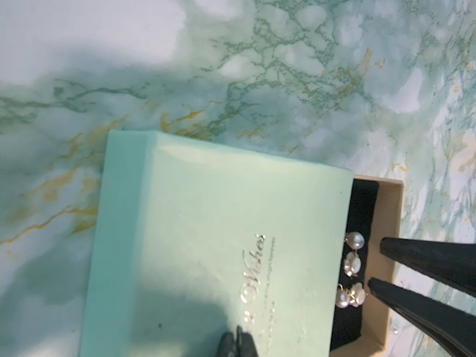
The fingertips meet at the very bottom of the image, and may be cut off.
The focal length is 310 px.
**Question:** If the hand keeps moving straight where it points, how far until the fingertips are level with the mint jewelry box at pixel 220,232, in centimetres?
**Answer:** 1.4 centimetres

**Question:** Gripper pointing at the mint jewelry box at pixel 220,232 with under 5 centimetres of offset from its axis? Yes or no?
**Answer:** yes

